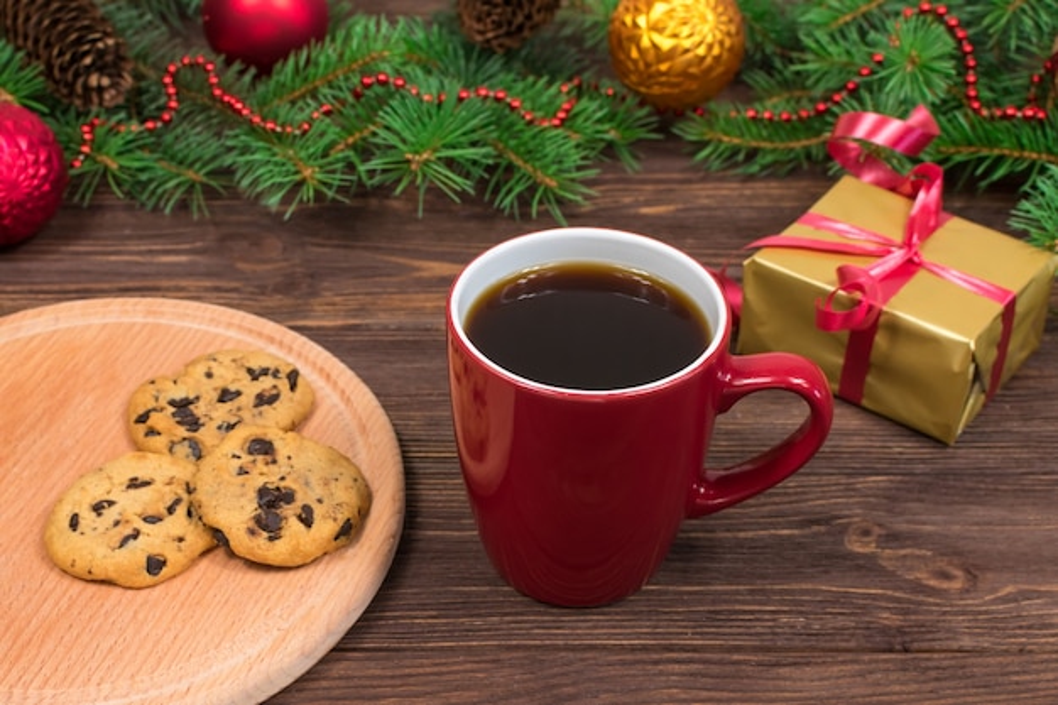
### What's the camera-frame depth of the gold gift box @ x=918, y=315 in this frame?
I'd say 69.3 cm.

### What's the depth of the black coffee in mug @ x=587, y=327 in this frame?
I'd say 62.3 cm.

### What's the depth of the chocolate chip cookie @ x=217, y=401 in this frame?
I'd say 68.1 cm.

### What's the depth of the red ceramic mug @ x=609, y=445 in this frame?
I'd say 59.6 cm.

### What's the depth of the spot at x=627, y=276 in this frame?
I'd say 63.9 cm.

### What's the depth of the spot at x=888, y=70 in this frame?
I'd say 80.8 cm.

